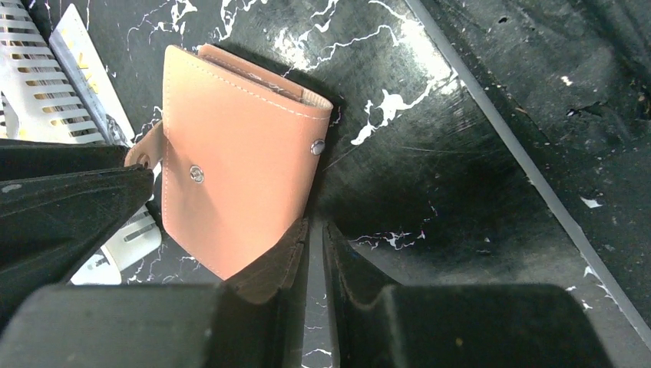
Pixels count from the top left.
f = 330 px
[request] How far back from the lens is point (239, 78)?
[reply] 125 millimeters
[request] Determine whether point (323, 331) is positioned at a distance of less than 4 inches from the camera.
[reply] no
